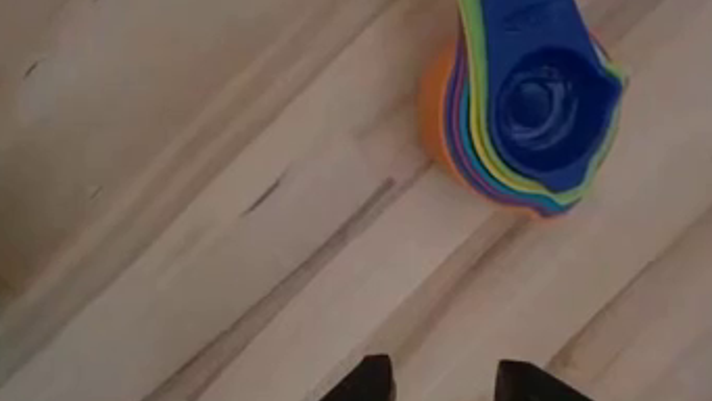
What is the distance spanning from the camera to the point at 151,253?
324 millimetres

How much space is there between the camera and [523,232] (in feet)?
1.19

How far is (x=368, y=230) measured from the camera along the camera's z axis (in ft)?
1.13

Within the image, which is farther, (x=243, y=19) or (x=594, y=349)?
(x=594, y=349)

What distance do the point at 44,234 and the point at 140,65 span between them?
88 millimetres

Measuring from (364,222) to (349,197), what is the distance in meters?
0.01

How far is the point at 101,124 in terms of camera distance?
310 millimetres

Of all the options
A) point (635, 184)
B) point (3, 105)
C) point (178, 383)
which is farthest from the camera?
point (635, 184)

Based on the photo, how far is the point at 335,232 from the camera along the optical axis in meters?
0.34

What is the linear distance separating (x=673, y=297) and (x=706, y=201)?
59 mm

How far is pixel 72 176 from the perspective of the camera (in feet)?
1.02

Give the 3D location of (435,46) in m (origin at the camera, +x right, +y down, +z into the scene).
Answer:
(0.039, -0.073, 0.334)

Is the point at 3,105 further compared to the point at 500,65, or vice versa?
the point at 3,105

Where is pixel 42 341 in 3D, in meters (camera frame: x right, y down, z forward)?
(-0.147, 0.067, 0.320)

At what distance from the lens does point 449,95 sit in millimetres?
282

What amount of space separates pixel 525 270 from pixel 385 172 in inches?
3.84

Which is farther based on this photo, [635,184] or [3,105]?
[635,184]

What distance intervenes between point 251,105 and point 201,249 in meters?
0.07

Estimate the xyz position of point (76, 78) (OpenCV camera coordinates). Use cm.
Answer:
(-12.0, -5.2, 30.4)

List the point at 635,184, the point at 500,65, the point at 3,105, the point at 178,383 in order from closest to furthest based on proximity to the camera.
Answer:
the point at 500,65
the point at 3,105
the point at 178,383
the point at 635,184

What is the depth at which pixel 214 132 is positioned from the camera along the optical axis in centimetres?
32.0

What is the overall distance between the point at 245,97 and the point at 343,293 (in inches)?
4.24

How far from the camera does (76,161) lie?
0.31 meters
